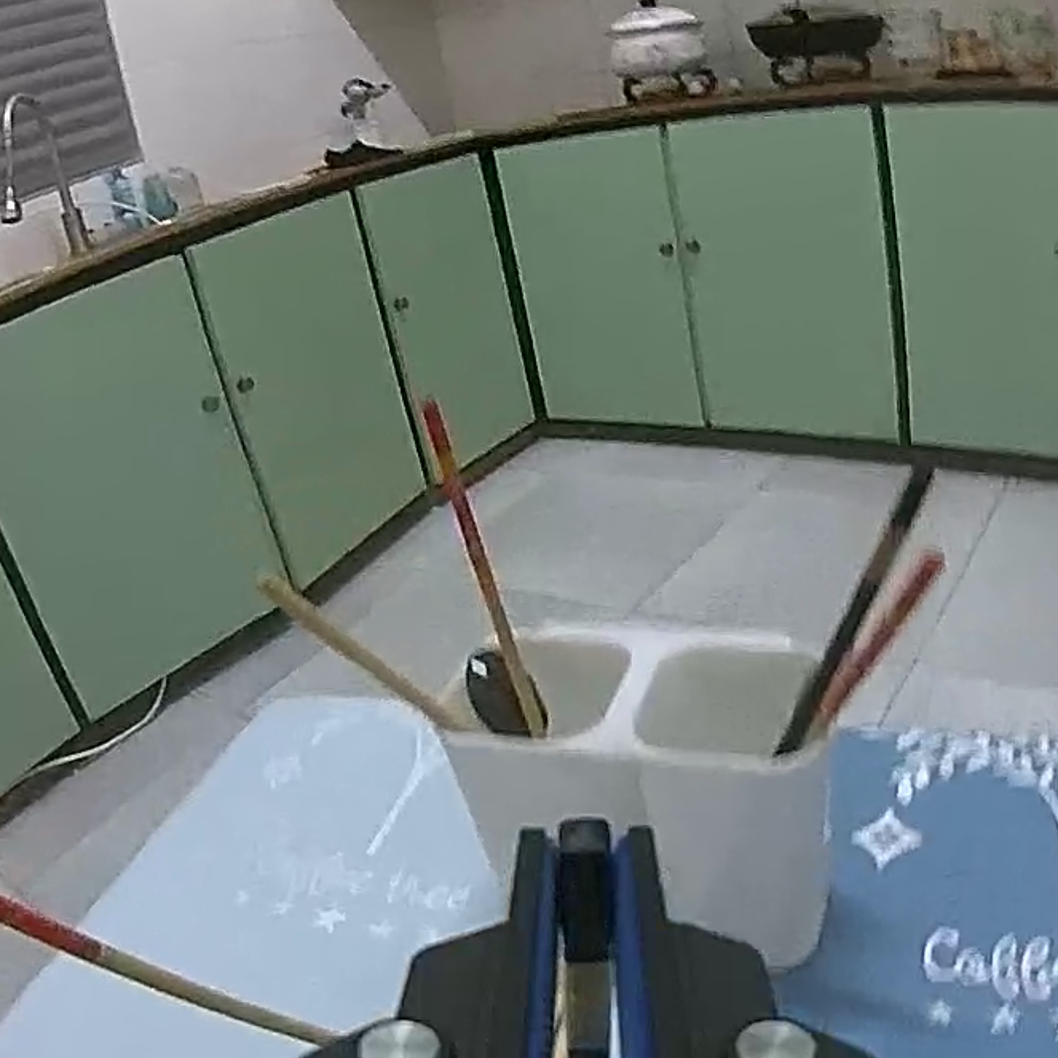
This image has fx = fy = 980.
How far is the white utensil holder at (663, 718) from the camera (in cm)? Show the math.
Physical size ≈ 14.0 cm
Edges: (459, 780), (825, 807)
Size in pixels = √((825 - 459)² + (807 - 780)²) = 367 px
Depth = focal length × physical size / size in pixels = 980 × 14.0 / 367 = 37.4 cm
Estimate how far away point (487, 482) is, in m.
2.285
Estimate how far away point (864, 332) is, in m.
1.855
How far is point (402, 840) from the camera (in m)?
0.498
